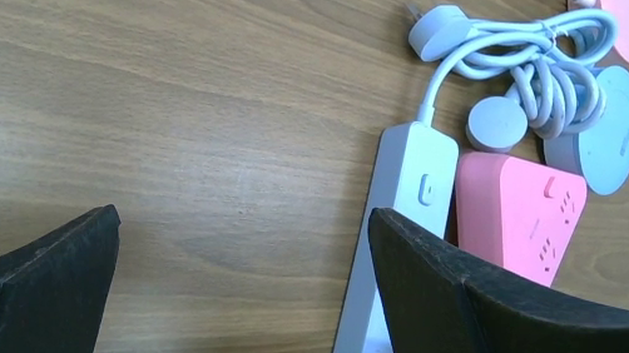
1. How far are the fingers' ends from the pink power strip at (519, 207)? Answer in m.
Close to 0.225 m.
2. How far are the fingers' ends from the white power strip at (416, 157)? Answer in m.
Close to 0.167 m.
